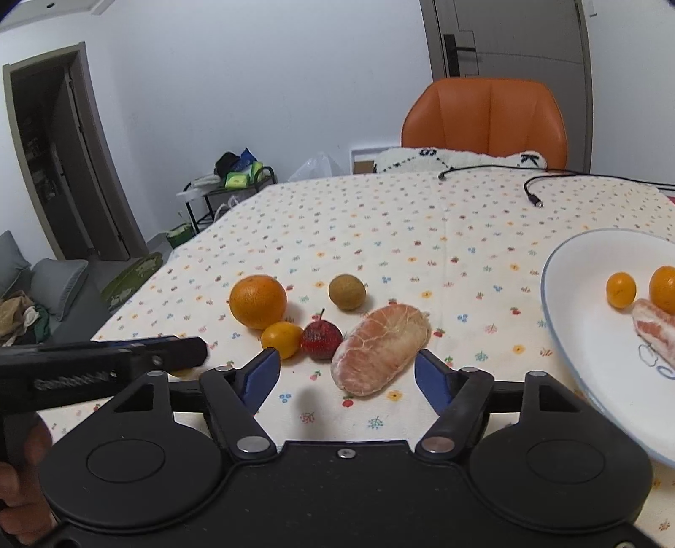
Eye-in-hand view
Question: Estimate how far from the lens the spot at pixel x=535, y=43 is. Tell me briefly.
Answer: Roughly 1026 millimetres.

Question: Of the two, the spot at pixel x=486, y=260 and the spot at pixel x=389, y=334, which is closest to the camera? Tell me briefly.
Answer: The spot at pixel x=389, y=334, by the look of it.

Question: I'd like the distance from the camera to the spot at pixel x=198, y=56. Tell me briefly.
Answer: 1479 millimetres.

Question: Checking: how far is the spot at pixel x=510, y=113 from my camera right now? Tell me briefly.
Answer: 685 millimetres or so.

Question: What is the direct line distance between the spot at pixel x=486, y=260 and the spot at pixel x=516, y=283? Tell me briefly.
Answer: About 38 millimetres.

